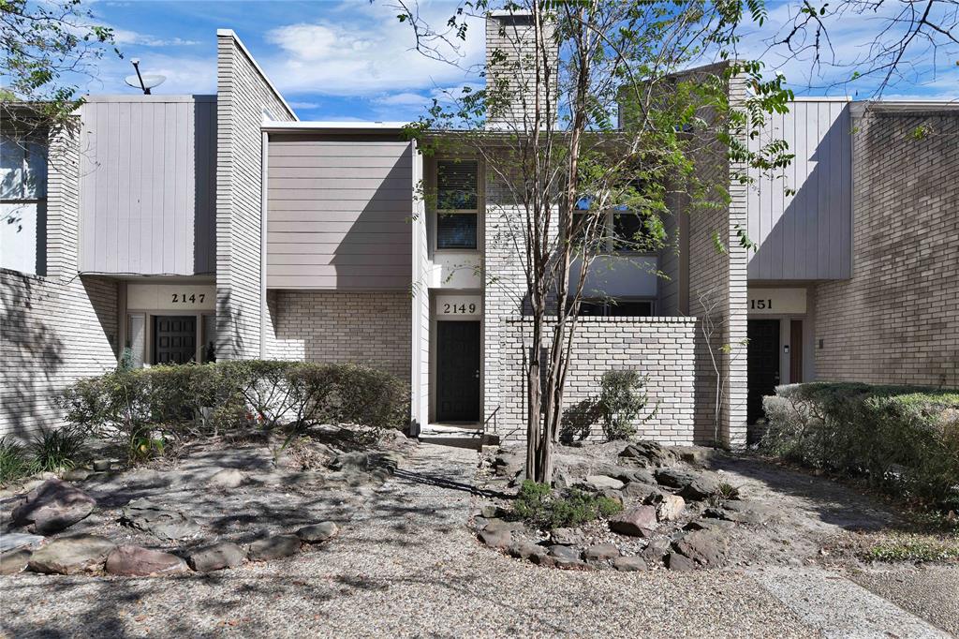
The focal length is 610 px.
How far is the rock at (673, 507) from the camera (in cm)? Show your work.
Opposite edges: (657, 507), (685, 507)
True size ≈ 27.1 cm
Apparent size = 685 − 657 = 28 px
Distance from the camera = focal length × true size / apparent size = 610 × 27.1 / 28 = 590.4 cm
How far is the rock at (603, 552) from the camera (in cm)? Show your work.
Opposite edges: (582, 554), (619, 550)
True size ≈ 28.4 cm
Apparent size = √((619 − 582)² + (554 − 550)²) = 37 px
Distance from the camera = focal length × true size / apparent size = 610 × 28.4 / 37 = 468.2 cm
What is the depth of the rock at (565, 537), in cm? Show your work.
Opposite edges: (550, 537), (584, 537)
True size ≈ 29.6 cm
Apparent size = 584 − 550 = 34 px
Distance from the camera = focal length × true size / apparent size = 610 × 29.6 / 34 = 531.1 cm
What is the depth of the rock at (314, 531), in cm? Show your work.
Opposite edges: (296, 536), (338, 527)
True size ≈ 35.2 cm
Apparent size = √((338 − 296)² + (536 − 527)²) = 43 px
Distance from the camera = focal length × true size / apparent size = 610 × 35.2 / 43 = 499.3 cm
